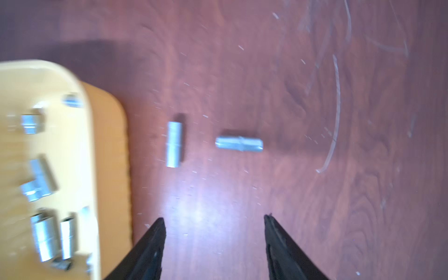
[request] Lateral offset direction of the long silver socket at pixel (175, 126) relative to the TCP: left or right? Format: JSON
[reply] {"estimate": "left"}
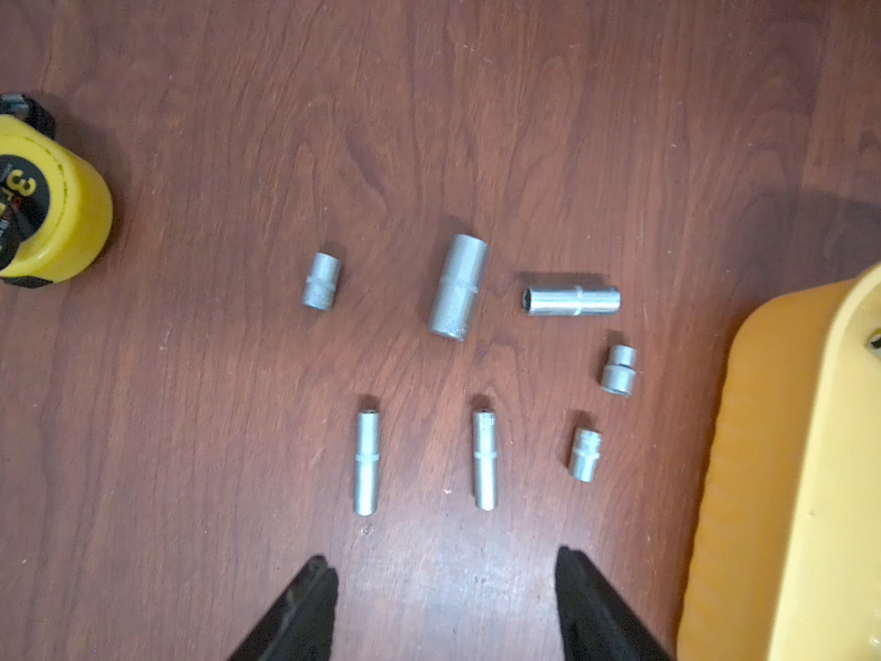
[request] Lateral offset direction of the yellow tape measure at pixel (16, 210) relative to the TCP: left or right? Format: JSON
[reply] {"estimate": "left"}
